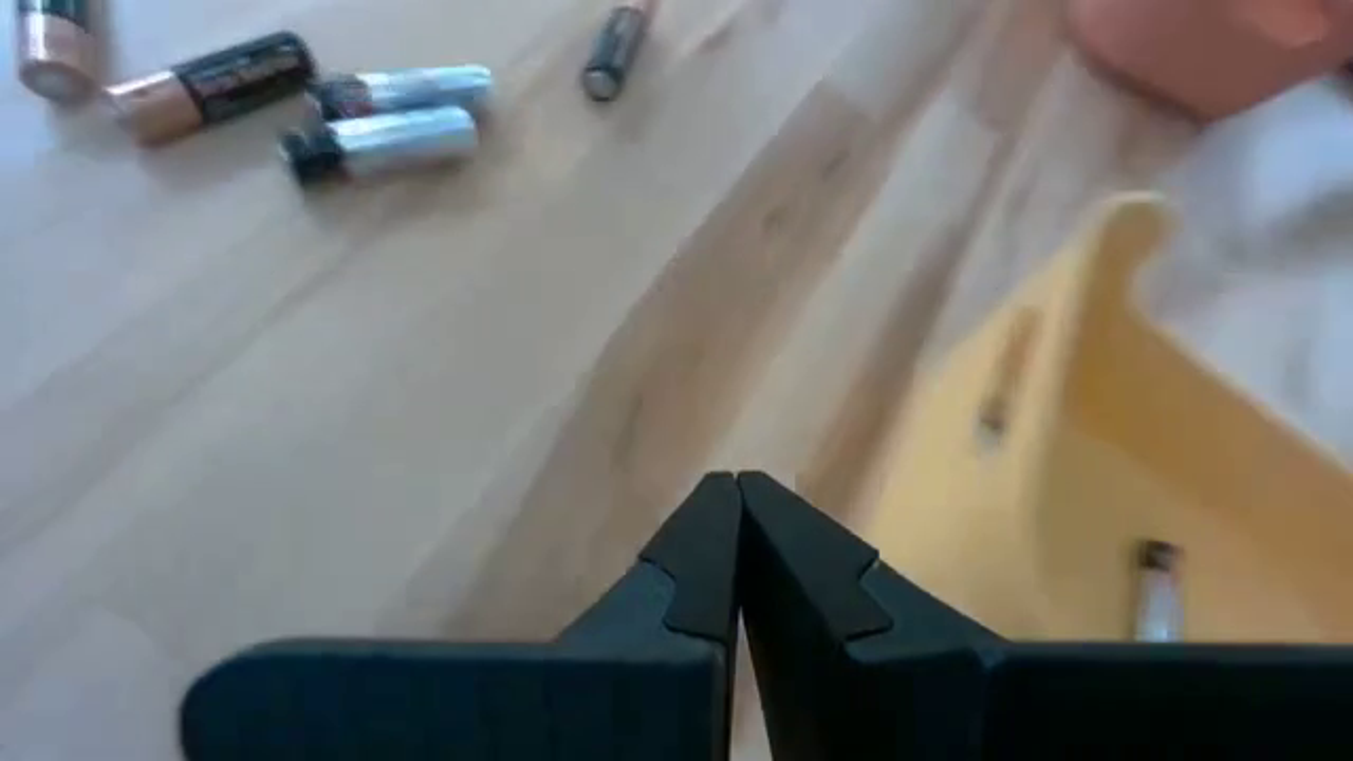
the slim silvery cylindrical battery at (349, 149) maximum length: 5.1 centimetres
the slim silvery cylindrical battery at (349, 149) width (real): 1.5 centimetres
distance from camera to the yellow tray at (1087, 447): 24.0 centimetres
